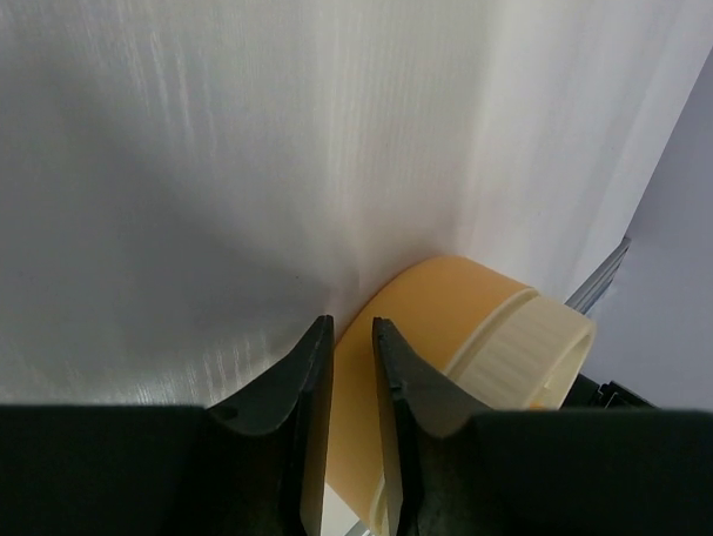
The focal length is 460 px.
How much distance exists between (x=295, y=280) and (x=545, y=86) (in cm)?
14.8

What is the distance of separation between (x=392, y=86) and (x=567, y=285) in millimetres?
389

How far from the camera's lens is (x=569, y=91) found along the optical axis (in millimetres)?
224

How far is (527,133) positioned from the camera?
209 mm

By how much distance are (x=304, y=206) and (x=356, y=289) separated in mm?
47

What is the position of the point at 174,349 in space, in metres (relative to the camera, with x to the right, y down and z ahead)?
(-0.044, 0.020, 0.110)

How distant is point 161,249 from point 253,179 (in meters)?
0.03

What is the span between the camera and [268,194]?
110 mm

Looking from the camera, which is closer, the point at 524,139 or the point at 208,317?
the point at 208,317

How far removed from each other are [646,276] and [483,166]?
2.021 feet

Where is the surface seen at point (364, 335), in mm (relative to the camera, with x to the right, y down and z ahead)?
(3, 23, 157)

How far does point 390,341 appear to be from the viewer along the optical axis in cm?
12.0

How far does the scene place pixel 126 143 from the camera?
8.0 centimetres

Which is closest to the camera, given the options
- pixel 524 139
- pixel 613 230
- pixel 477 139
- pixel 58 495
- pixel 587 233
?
pixel 58 495

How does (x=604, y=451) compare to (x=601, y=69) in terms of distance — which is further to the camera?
(x=601, y=69)

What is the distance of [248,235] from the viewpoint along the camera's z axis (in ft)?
0.36

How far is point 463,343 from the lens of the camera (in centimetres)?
14.1

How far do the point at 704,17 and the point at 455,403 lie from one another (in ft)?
1.51

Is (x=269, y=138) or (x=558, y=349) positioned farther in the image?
(x=558, y=349)

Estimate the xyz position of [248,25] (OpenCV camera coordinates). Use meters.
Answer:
(-0.021, -0.046, 0.087)

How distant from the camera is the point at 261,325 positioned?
13.0cm

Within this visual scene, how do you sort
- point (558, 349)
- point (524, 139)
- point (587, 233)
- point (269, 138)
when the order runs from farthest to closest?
point (587, 233), point (524, 139), point (558, 349), point (269, 138)

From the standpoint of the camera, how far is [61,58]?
0.223 feet
